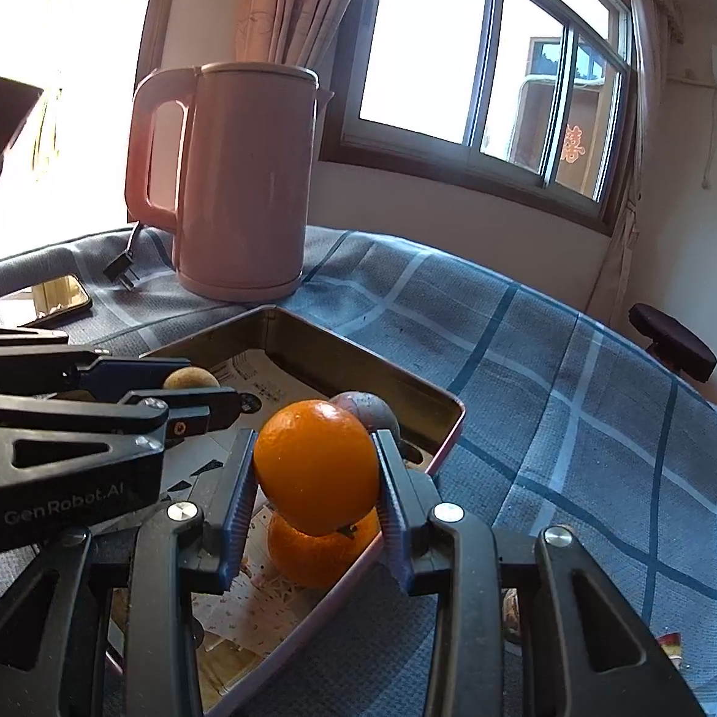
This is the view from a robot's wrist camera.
To tow the pink kettle at (237,223) toward the nearer side edge of the picture, do you pull it left? Yes
With a gradient filter shading the upper part of the frame, which of the orange at (315,463) or the pink kettle at (237,223) receives heavier shading? The pink kettle
If the two objects were actually the same size, which would look bigger in the image, the pink kettle at (237,223) or the orange at (315,463)? The orange
Which would take less wrapping paper to cover completely, the orange at (315,463) or the pink kettle at (237,223)? The orange
Is it false that the orange at (315,463) is smaller than the pink kettle at (237,223) in real life? No
